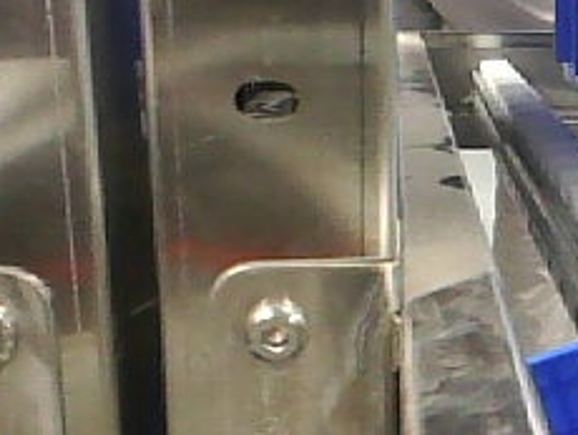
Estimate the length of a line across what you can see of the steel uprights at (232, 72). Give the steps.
Physical span ≈ 5.4 cm
Edge pixels: (146, 73), (393, 71)
Span in pixels = √((393 − 146)² + (73 − 71)²) = 247 px
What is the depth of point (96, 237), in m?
0.25
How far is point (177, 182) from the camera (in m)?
0.25
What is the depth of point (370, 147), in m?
0.27
